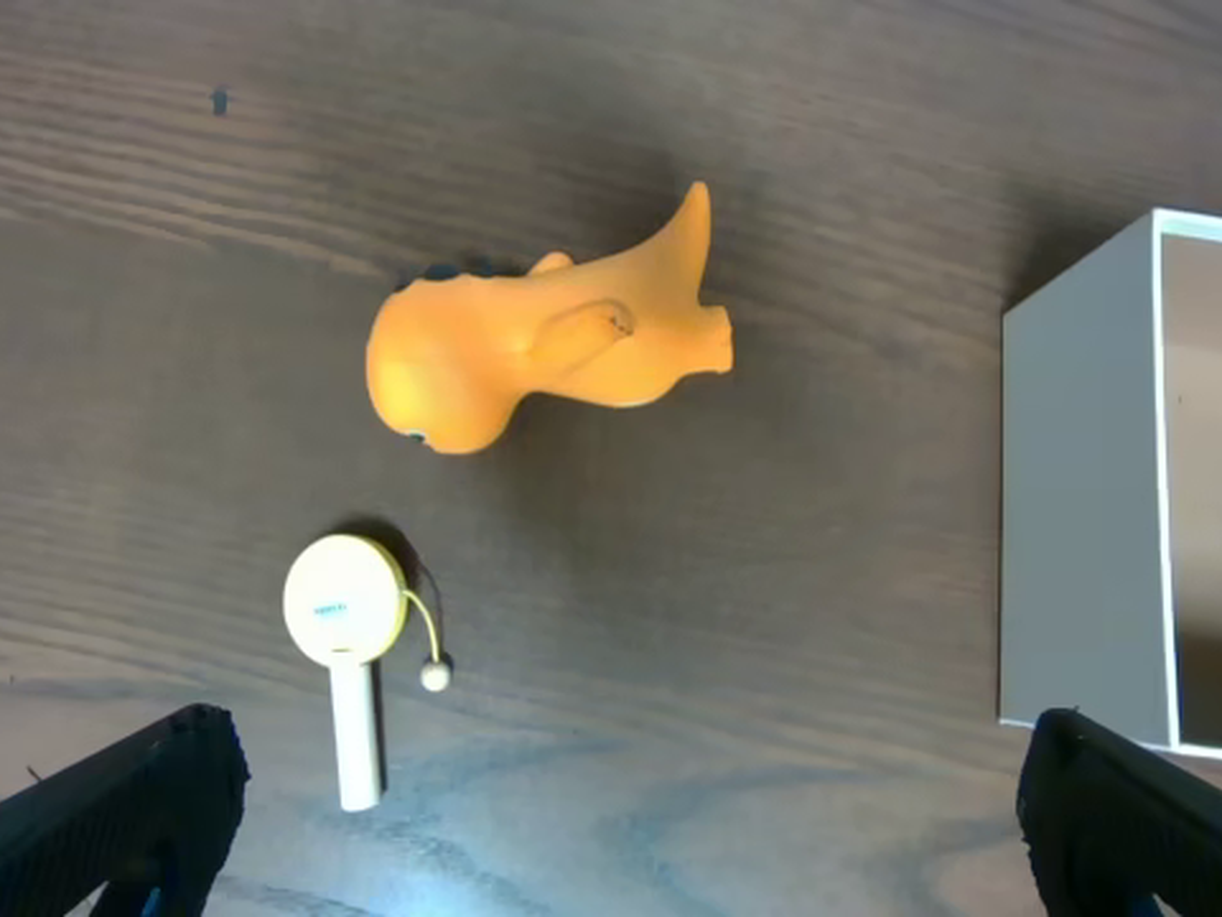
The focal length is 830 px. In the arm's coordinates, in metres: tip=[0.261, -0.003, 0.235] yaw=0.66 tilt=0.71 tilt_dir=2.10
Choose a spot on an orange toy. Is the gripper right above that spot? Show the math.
Orange toy: pixel (594, 332)
Going straight down, the gripper lands at: (548, 690)
Offset right in the picture ~ 0.010 m
Offset up in the picture ~ 0.122 m
Picture right, in the arm's axes = (cos(yaw), sin(yaw)) = (cos(0.66), sin(0.66)) = (0.790, 0.613)
Picture up, in the arm's axes = (-sin(yaw), cos(yaw)) = (-0.613, 0.790)
Move = offset right * picture right + offset up * picture up = 0.010 * (0.790, 0.613) + 0.122 * (-0.613, 0.790) = (-0.067, 0.103) m
Target = tip + move = (0.261, -0.003) + (-0.067, 0.103) = (0.194, 0.100) m
Length of the move = sqrt((-0.067)**2 + 0.103**2) = 0.123 m
Lined up (within 0.02 m)? 0.123 >= 0.02, so no
